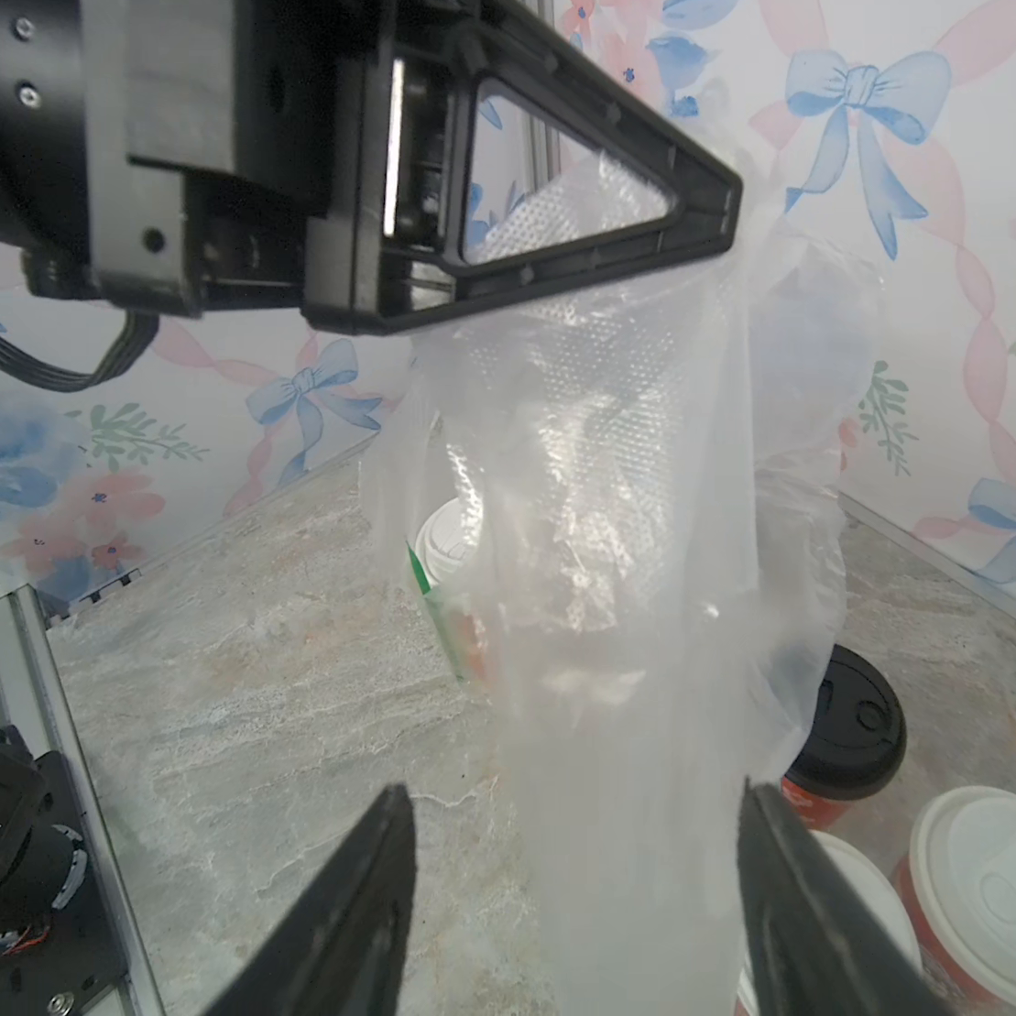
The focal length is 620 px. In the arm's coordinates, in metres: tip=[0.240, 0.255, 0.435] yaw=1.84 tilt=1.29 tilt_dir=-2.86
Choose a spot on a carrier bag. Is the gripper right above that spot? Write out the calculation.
Carrier bag: at (606, 487)
Going straight down, the gripper lands: below the image
Error right in the image ≈ 0.003 m
Error up in the image ≈ 0.066 m
Image right, in the arm's axes = (cos(yaw), sin(yaw)) = (cos(1.84), sin(1.84)) = (-0.266, 0.964)
Image up, in the arm's axes = (-sin(yaw), cos(yaw)) = (-0.964, -0.266)
Move = error right × image right + error up × image up = 0.003 × (-0.266, 0.964) + 0.066 × (-0.964, -0.266) = (-0.064, -0.015) m
Goal = tip + move = (0.240, 0.255) + (-0.064, -0.015) = (0.176, 0.240) m
Length of the move = √((-0.064)² + (-0.015)²) = 0.066 m
Lined up (within 0.02 m)? 0.066 ≥ 0.02, so no
